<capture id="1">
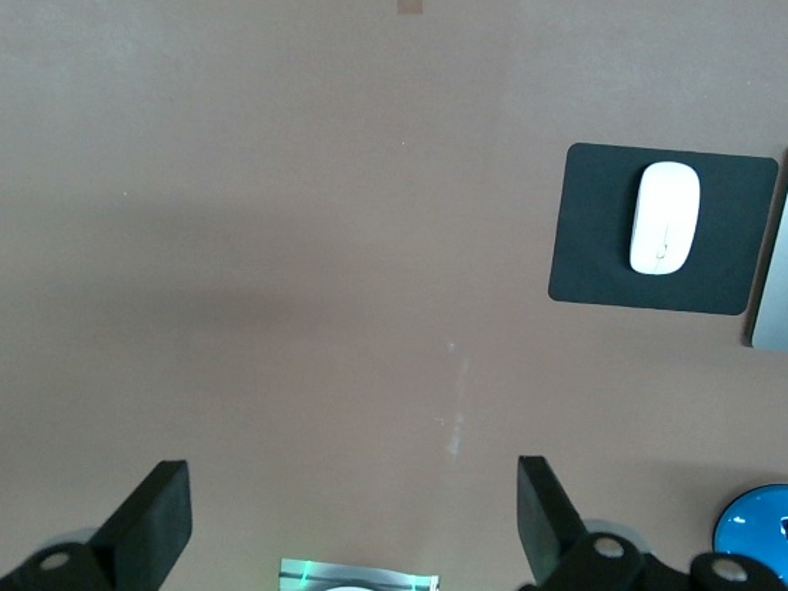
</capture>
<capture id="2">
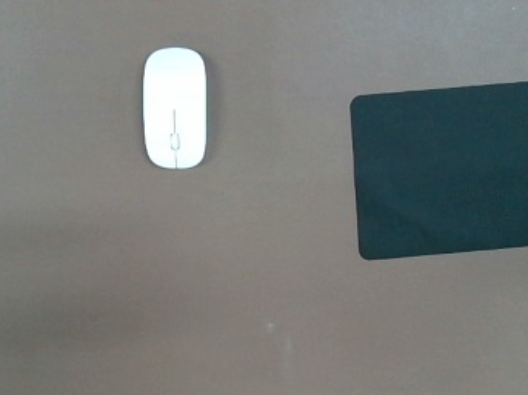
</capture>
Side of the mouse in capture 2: left.
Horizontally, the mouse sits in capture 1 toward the right.
